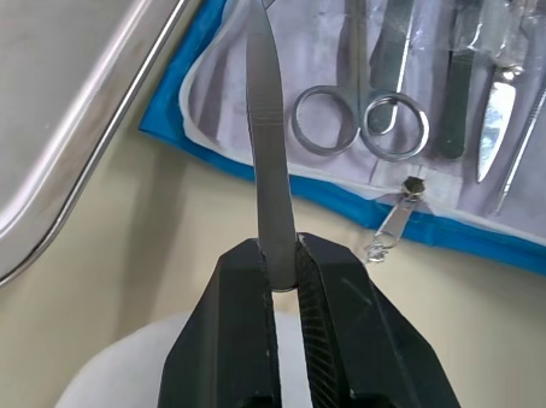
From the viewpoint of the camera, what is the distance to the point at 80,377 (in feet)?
0.44

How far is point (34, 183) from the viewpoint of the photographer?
0.15m

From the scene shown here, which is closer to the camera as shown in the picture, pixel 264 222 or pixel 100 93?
pixel 264 222

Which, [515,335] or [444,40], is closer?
[515,335]

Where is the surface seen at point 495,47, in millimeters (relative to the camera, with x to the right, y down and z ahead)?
(81, -57, 179)

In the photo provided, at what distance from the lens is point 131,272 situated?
144 mm

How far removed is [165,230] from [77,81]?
0.223 feet

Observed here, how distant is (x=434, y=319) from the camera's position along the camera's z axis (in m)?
0.15

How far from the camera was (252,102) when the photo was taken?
0.12 metres

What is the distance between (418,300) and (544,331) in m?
0.04

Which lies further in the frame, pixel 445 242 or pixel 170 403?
pixel 445 242

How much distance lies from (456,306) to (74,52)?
161 mm

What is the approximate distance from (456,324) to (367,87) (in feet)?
0.28

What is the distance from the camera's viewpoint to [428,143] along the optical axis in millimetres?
163

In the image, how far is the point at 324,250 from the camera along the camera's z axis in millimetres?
89

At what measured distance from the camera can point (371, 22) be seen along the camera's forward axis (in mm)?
179

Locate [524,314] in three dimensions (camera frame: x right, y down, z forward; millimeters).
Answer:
(77, 34, 150)

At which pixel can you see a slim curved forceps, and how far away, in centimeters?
(264, 95), 12.5 centimeters
